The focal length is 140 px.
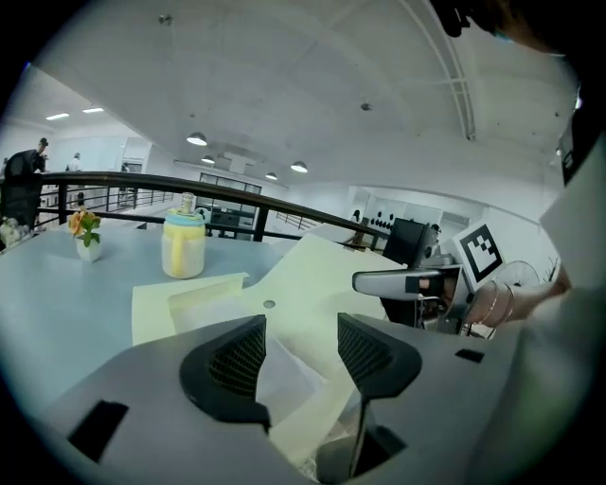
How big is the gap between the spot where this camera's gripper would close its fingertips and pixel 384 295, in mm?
101

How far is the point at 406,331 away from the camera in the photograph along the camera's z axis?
0.054 m

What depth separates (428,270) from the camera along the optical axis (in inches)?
5.30

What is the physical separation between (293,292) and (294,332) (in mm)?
111

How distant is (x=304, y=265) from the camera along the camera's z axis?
0.410 metres

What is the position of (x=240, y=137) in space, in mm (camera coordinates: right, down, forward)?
(-2135, -3658, 3979)

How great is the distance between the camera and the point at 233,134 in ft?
12.426

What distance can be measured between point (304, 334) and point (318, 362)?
0.065 m

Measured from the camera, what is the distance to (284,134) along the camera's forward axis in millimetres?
3628

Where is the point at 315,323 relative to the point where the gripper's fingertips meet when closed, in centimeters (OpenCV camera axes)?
(2.1, 11.9, 17.8)

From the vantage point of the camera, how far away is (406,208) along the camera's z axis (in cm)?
407.8

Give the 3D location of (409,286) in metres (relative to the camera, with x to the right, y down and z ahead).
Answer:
(0.122, 0.048, 0.137)

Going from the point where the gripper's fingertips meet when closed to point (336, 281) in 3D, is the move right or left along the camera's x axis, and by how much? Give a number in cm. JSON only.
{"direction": "right", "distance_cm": 7.7}

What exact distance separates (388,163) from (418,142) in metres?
0.868

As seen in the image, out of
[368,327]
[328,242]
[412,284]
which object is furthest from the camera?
[328,242]

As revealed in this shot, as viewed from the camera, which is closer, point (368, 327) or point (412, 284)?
point (368, 327)

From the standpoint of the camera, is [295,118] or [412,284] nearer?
[412,284]

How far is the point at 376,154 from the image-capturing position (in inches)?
122.44

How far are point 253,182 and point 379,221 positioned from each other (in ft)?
18.961

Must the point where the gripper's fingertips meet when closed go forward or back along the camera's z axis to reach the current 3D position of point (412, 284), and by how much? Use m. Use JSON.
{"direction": "forward", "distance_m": 0.026}

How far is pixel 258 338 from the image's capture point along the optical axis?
3.26 inches

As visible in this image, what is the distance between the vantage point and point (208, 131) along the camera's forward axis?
353.4 cm

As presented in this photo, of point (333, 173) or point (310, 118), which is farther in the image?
point (333, 173)

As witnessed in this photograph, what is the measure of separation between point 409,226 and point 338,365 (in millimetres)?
1498

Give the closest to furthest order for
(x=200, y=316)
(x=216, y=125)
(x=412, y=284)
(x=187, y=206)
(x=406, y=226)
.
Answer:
(x=412, y=284) < (x=200, y=316) < (x=187, y=206) < (x=406, y=226) < (x=216, y=125)

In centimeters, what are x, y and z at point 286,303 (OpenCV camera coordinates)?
(-4.0, 14.7, 33.9)

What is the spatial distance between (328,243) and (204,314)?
1.220 feet
